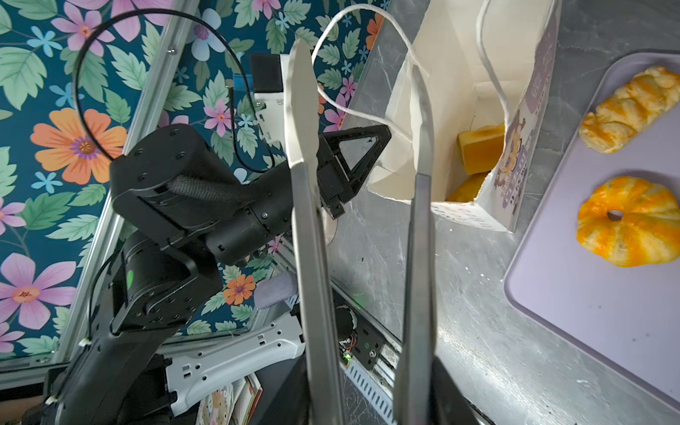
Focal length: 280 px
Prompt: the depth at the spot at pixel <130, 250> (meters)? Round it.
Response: 0.28 m

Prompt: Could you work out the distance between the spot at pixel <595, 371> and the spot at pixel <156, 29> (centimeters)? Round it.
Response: 83 cm

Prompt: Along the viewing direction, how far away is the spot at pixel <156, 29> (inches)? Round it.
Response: 20 in

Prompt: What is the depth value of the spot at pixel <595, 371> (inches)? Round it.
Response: 14 in

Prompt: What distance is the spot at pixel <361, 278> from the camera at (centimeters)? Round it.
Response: 63 cm

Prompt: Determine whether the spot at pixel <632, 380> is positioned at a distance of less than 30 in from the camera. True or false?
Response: true

